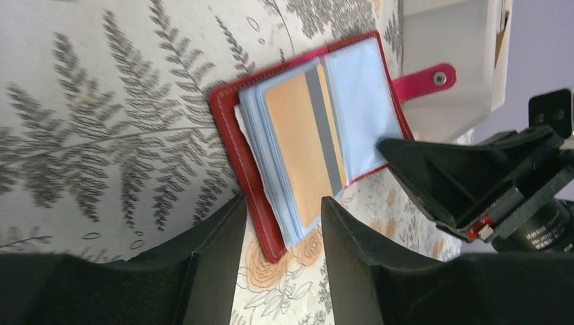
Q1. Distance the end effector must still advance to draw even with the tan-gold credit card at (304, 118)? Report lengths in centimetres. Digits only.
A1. 4.7

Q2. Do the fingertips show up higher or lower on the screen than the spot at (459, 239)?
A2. higher

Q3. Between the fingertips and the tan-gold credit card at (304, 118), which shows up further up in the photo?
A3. the tan-gold credit card at (304, 118)

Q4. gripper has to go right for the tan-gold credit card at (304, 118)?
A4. yes

